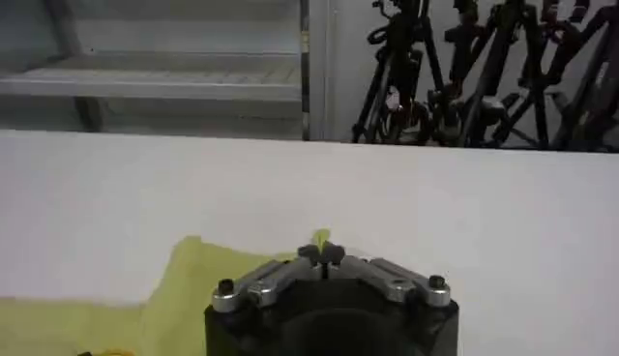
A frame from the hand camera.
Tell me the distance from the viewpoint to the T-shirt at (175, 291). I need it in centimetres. 19.7 cm
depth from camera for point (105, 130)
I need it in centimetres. 128.6 cm
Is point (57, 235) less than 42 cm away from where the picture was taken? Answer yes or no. yes
